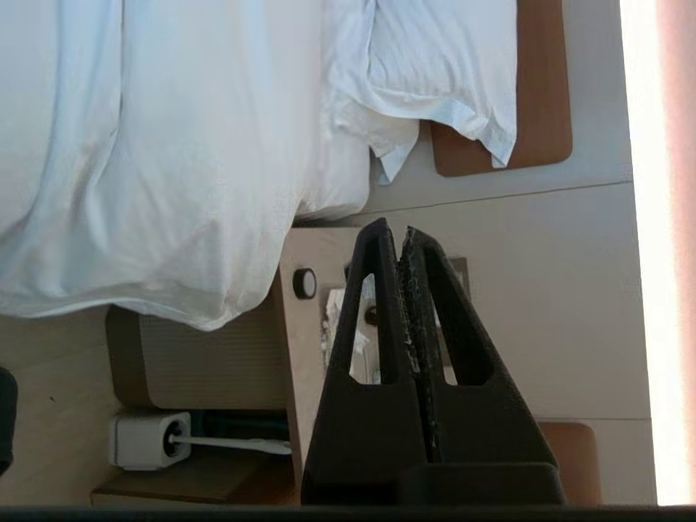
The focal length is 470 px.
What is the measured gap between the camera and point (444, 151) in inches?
45.73

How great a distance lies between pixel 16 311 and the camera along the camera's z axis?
1.561ft

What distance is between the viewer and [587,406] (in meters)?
1.147

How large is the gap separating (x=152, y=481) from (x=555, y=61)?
1.286 m

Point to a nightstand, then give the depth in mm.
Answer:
(295, 377), 809 mm

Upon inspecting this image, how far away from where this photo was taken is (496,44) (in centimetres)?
90.6

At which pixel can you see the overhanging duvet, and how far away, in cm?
(191, 144), 38.9 cm

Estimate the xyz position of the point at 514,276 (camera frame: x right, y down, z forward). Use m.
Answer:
(0.421, 0.040, 1.167)

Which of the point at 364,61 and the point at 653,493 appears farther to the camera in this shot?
the point at 653,493

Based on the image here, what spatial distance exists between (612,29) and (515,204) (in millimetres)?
441

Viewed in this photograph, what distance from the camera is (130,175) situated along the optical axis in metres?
0.368

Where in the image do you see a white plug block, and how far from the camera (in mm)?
[148,439], 1024 mm

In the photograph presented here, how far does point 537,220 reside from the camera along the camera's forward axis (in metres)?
1.135

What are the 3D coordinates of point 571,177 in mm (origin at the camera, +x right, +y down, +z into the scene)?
(536, -199, 1099)

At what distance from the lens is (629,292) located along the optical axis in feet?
3.572

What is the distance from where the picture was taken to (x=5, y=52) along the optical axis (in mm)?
277

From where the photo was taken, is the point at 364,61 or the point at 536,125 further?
the point at 536,125

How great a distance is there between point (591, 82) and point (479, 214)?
1.297 ft

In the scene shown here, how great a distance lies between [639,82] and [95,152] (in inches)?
45.05

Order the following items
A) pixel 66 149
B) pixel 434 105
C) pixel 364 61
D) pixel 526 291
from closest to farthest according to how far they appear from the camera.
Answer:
pixel 66 149
pixel 364 61
pixel 434 105
pixel 526 291
